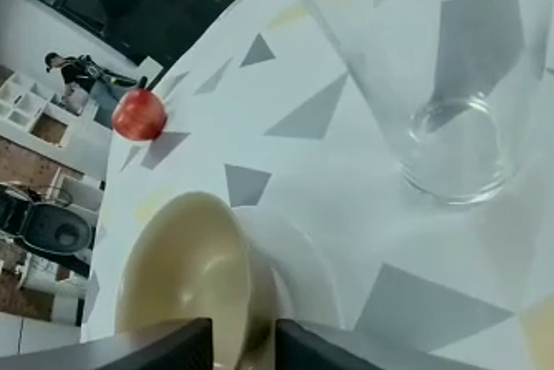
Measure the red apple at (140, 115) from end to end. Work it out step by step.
Real size: about 7.2 cm
Edges: (129, 138), (152, 93)
Size in the image = sqrt((152 - 129)^2 + (138 - 93)^2) = 51 px
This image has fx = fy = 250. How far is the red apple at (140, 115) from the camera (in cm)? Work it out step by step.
Distance from the camera = focal length * real size / size in the image = 250 * 7.2 / 51 = 35.3 cm
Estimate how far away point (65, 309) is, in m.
2.181
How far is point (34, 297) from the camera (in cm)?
202.6
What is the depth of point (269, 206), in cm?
16.5
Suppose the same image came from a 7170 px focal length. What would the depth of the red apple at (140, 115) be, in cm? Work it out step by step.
Distance from the camera = focal length * real size / size in the image = 7170 * 7.2 / 51 = 1012.2 cm
